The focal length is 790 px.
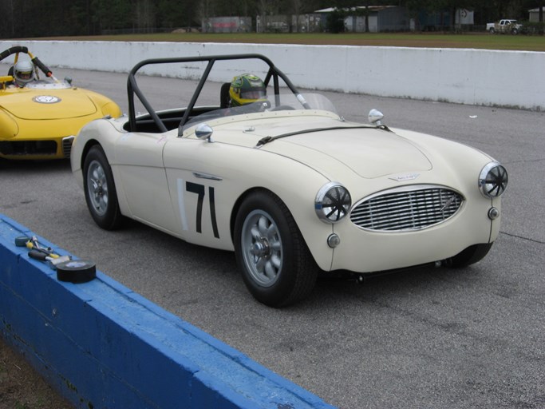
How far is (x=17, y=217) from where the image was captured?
7.10 meters

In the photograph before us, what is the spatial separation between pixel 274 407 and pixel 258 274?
228cm

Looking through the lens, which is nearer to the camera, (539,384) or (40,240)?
(539,384)

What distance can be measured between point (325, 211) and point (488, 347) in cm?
108

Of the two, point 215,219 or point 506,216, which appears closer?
point 215,219

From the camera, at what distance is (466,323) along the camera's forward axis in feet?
14.1

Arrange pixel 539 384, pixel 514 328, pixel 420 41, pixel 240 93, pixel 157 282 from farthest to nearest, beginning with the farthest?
pixel 420 41
pixel 240 93
pixel 157 282
pixel 514 328
pixel 539 384

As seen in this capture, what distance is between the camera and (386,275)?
4.70 metres

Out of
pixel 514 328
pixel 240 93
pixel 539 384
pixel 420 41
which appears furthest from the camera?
pixel 420 41

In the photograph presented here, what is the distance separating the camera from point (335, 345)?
406 centimetres

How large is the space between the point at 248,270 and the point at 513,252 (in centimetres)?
208

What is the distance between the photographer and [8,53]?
10.8 metres

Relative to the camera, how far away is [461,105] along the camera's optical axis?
1530 cm

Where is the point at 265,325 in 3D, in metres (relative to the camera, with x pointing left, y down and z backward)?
(0.04, 0.66, -4.35)

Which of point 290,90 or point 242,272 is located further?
point 290,90

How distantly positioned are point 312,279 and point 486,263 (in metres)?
1.56

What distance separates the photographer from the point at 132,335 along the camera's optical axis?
116 inches

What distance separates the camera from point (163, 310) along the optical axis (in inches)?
128

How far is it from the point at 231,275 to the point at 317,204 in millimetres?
1266

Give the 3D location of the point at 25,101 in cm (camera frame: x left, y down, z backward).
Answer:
(295, -123, -950)

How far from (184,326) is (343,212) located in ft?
4.72

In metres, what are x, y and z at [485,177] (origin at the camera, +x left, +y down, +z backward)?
(-1.29, -0.16, -4.80)

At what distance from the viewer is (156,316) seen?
314 centimetres
